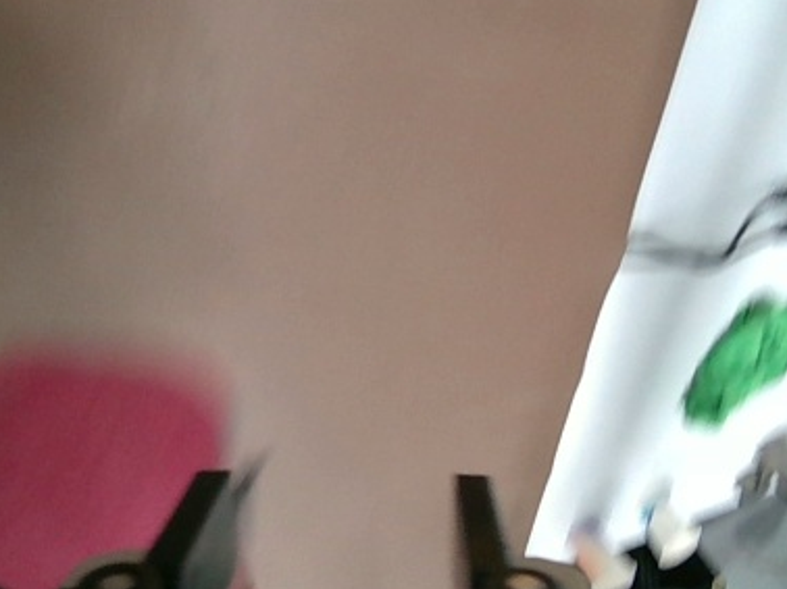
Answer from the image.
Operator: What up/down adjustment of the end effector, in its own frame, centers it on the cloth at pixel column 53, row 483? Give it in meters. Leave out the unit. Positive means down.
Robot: 0.024
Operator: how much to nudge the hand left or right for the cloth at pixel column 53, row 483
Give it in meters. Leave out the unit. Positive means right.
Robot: -0.100
